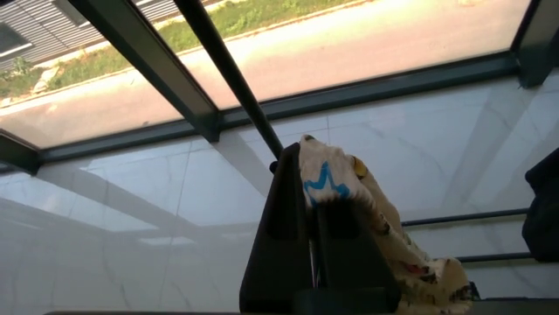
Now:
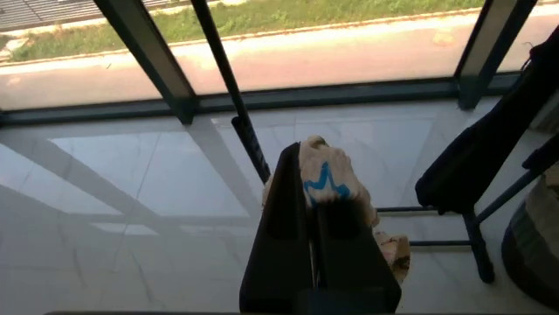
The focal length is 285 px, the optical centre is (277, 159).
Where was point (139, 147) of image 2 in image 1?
[171, 171]
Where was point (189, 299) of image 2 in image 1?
out of view
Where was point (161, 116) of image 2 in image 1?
[186, 137]
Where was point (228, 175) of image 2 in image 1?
[264, 193]
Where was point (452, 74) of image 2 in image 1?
[508, 47]
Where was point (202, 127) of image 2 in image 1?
[230, 143]
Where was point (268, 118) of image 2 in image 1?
[299, 125]
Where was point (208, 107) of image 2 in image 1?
[233, 121]
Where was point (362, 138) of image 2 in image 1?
[407, 137]
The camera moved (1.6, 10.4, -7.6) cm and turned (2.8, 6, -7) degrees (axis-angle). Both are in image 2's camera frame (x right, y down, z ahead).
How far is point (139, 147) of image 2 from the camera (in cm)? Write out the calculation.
In image 1: (171, 171)
Lens distortion: small
Without the rotation = (171, 171) rotated by (-2.8, -6, 7) degrees = (134, 170)
Disparity in y = 170 - 147 = 23 px
Pixels from centre = 170 - 159 = 11 px
Depth = (focal length · move down - pixels from centre · move ahead) / disparity = (285 · 10.4 - 11 · (-7.6)) / 23 = (2964 - (-83.6)) / 23 = 3047.6 / 23 = 132.5 cm
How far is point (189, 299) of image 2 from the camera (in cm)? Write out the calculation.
In image 1: out of view, so can't triangulate
Estimated depth ≈ 95.4 cm
